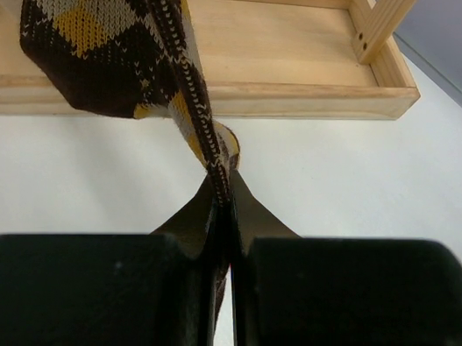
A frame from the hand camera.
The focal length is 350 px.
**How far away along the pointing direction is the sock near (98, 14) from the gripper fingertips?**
2.1 centimeters.

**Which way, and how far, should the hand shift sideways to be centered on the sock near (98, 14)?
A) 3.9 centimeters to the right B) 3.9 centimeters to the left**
B

